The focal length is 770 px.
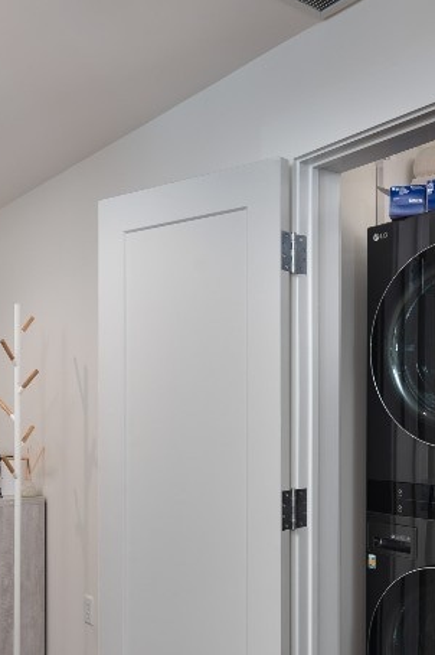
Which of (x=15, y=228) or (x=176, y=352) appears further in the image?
(x=15, y=228)

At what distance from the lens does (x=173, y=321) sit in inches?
101

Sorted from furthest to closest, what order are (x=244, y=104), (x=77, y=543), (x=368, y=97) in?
(x=77, y=543)
(x=244, y=104)
(x=368, y=97)

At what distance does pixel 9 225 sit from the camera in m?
4.40

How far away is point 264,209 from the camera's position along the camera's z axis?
2350 mm

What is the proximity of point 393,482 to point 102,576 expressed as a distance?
1101 millimetres

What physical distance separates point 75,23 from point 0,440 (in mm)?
2613

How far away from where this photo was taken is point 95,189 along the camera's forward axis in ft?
11.6

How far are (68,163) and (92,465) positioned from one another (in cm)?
140

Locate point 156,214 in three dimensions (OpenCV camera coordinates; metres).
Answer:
(-0.20, -0.37, 2.64)

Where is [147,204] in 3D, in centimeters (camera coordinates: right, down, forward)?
(-23, -41, 267)

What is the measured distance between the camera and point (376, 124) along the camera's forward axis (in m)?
2.16

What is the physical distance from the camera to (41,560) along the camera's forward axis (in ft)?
12.3

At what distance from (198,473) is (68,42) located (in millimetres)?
1406

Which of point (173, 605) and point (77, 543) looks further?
point (77, 543)

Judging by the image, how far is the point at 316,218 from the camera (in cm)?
241

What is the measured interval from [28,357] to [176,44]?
6.70 feet

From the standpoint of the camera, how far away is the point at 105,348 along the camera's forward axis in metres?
2.78

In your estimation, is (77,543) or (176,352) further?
(77,543)

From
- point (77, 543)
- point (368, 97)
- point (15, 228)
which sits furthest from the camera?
point (15, 228)

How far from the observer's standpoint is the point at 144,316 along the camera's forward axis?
2.66m

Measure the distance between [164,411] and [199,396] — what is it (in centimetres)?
16

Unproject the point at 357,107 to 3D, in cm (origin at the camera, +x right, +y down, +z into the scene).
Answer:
(39, -61, 222)
